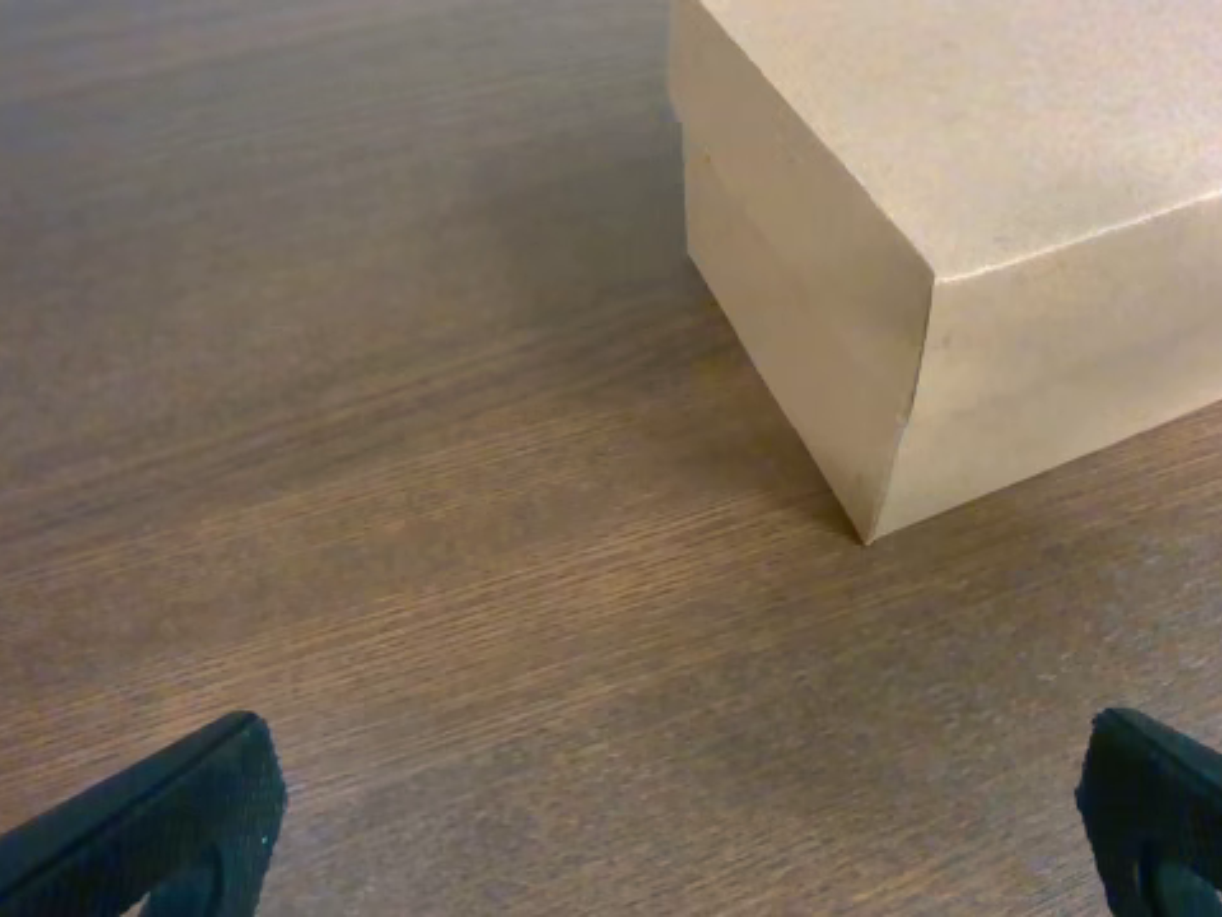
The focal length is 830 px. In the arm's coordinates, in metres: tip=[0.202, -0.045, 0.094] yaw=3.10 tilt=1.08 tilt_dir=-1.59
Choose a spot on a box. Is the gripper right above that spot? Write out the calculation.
Box: at (1060, 212)
Spot straight below the gripper: (707, 894)
Offset right in the picture ~ 0.070 m
Offset up in the picture ~ 0.101 m
Picture right, in the arm's axes = (cos(yaw), sin(yaw)) = (cos(3.10), sin(3.10)) = (-0.999, 0.042)
Picture up, in the arm's axes = (-sin(yaw), cos(yaw)) = (-0.042, -0.999)
Move = offset right * picture right + offset up * picture up = 0.070 * (-0.999, 0.042) + 0.101 * (-0.042, -0.999) = (-0.074, -0.098) m
New position = tip + move = (0.202, -0.045) + (-0.074, -0.098) = (0.128, -0.143) m
Length of the move = sqrt((-0.074)**2 + (-0.098)**2) = 0.123 m
Lined up (within 0.02 m)? 0.123 >= 0.02, so no
